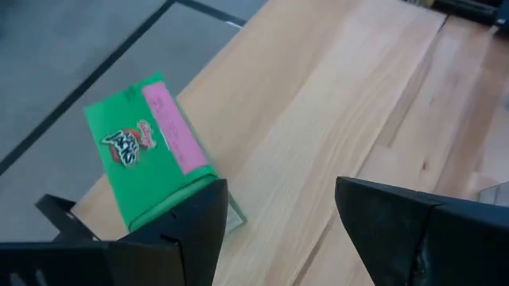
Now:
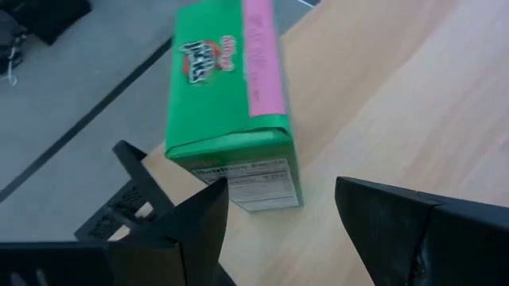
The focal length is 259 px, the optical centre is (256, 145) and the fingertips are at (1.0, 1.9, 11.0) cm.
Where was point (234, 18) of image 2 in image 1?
[140, 104]
